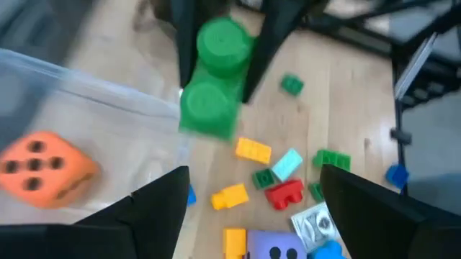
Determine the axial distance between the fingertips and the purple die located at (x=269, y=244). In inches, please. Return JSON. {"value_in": 6.2}
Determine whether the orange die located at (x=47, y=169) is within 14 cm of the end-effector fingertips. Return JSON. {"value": false}
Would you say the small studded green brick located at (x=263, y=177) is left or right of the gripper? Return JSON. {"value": "right"}
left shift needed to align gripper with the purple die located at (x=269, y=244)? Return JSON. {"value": false}
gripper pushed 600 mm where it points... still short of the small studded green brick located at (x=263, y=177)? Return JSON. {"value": false}
